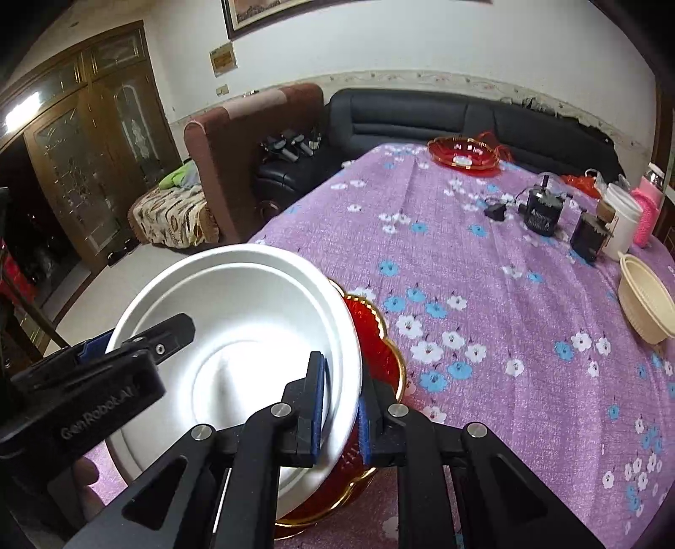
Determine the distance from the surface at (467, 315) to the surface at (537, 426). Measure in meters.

Approximately 0.127 meters.

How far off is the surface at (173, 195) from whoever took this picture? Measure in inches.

Looks like 64.7 inches.

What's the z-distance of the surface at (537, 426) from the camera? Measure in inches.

Roughly 5.4 inches from the viewpoint.

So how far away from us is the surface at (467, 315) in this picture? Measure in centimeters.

Its depth is about 22.4 centimeters.

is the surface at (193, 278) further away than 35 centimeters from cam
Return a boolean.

false

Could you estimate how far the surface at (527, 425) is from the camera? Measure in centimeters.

I'd say 14.3 centimeters.

